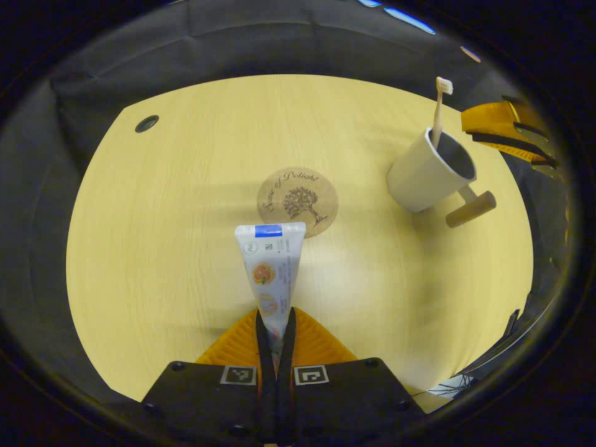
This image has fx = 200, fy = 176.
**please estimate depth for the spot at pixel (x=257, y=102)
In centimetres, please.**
21.2 centimetres

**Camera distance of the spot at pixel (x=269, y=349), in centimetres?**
8.6 centimetres

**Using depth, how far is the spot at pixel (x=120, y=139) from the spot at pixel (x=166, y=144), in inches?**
4.6 inches

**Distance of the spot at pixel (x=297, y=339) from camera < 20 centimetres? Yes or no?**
Yes

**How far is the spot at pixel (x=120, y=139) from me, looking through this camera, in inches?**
7.2 inches

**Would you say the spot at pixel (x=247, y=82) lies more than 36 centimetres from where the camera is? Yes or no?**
No

